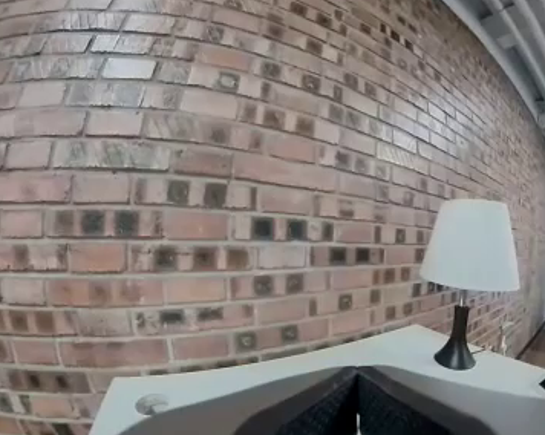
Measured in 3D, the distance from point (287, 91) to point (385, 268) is 20 in.
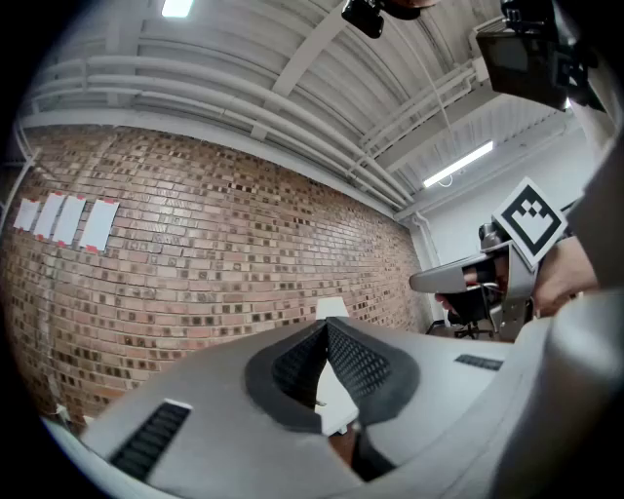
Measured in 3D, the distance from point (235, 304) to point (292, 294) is 14 in.
